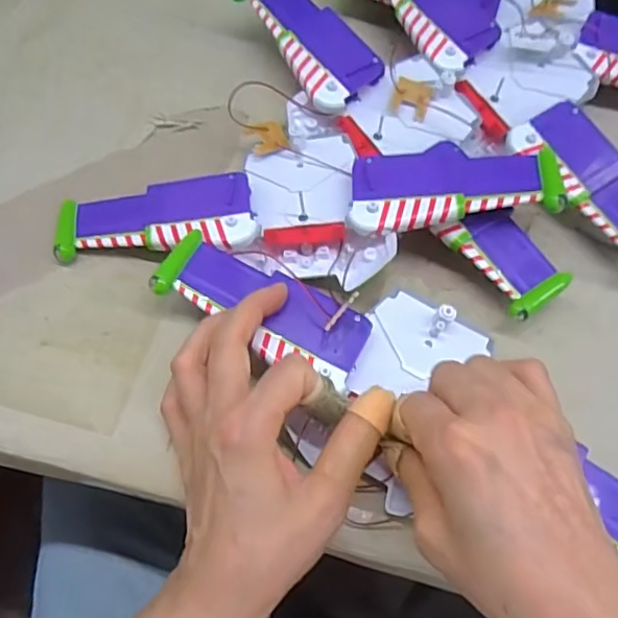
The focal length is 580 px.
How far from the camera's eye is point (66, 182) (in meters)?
0.374

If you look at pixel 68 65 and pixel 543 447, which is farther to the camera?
pixel 68 65

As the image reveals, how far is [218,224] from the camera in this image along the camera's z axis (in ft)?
1.128

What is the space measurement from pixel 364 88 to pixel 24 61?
247 millimetres

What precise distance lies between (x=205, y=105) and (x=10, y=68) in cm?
14.3

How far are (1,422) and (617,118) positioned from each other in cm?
46.6

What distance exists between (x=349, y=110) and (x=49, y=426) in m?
0.268

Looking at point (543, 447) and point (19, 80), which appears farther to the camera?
point (19, 80)

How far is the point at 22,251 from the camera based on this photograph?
354mm

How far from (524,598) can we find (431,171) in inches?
9.14

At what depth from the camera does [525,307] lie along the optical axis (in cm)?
33.5

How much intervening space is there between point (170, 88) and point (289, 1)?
0.103 meters

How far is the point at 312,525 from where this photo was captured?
9.79 inches

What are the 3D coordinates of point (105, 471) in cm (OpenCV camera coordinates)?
(-10.7, 8.6, 30.8)

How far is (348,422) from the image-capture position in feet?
0.911

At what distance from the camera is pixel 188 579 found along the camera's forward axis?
25.1 centimetres

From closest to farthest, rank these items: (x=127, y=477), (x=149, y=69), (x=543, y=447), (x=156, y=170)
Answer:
1. (x=543, y=447)
2. (x=127, y=477)
3. (x=156, y=170)
4. (x=149, y=69)

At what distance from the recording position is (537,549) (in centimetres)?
20.9

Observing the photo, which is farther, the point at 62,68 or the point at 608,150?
the point at 62,68

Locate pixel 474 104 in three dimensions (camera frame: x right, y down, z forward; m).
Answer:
(0.113, -0.140, 0.400)

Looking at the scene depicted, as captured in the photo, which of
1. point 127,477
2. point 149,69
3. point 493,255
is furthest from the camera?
point 149,69

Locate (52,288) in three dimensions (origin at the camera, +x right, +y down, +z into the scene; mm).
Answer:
(-154, -12, 350)

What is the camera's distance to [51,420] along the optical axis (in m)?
0.318
